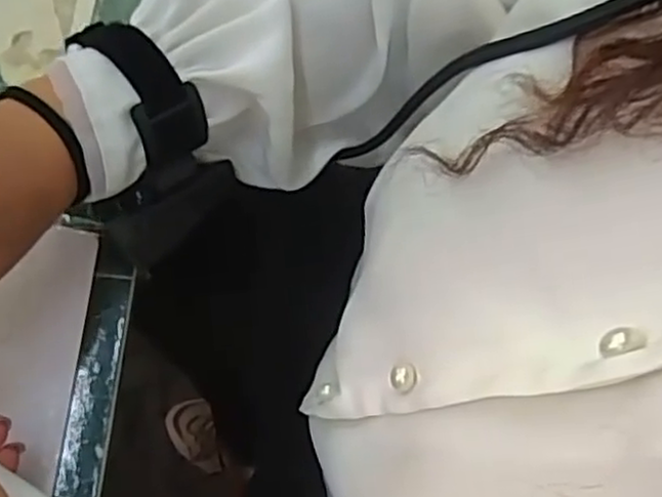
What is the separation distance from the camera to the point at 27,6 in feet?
1.39

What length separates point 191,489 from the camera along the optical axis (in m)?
1.00

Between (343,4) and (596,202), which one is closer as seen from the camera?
(596,202)

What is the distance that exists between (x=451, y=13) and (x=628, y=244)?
0.17 meters

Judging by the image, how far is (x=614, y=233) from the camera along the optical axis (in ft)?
0.72

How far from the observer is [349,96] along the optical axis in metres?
0.40

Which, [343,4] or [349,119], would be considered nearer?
[343,4]

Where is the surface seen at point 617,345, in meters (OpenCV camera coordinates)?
(0.069, 0.025, 0.199)

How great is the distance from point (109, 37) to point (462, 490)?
0.25 m

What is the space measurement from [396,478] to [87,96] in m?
0.20

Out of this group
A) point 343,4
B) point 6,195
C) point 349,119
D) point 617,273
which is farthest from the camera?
point 349,119

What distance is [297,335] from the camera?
0.70m

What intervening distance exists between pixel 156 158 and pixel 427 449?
180 millimetres

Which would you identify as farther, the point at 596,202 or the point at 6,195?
the point at 6,195

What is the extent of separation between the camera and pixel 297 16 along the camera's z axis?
362 mm

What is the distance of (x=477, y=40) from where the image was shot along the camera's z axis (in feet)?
1.16

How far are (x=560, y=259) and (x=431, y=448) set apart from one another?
0.07 meters

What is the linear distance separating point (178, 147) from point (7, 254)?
0.322 ft

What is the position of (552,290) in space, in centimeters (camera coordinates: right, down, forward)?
(6.0, 1.3, 22.6)

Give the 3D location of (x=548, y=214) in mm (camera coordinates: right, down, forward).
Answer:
(61, -9, 236)

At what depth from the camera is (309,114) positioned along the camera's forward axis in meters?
0.40

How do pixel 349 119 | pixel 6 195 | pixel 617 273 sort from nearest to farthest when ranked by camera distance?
pixel 617 273 → pixel 6 195 → pixel 349 119

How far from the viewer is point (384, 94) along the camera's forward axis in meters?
0.40
